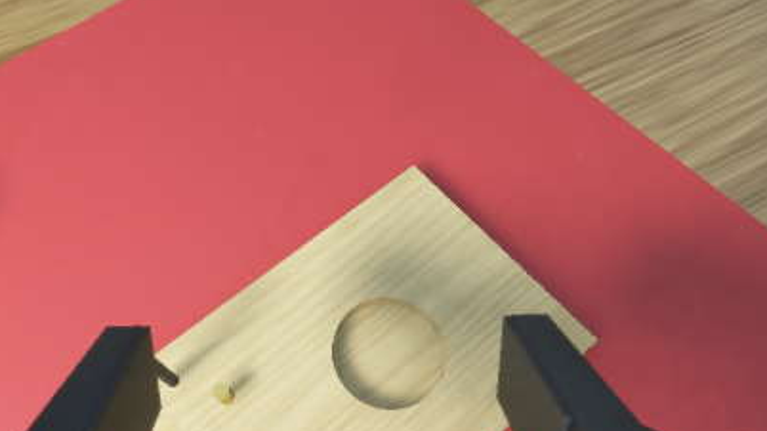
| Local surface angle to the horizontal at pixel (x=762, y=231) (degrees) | 1 deg |
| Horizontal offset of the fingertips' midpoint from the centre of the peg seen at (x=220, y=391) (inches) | 1.5 inches |
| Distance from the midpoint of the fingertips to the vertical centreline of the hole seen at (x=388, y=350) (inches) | 1.1 inches |
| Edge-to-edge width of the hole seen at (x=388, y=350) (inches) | 1.6 inches |
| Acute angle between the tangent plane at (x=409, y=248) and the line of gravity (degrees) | 90 deg |
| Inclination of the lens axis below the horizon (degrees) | 62 deg |
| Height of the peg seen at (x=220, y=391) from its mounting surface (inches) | 0.4 inches |
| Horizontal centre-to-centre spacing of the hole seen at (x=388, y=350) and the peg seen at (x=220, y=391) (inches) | 2.3 inches |
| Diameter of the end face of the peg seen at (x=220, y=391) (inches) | 0.2 inches |
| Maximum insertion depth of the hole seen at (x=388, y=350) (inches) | 0.3 inches |
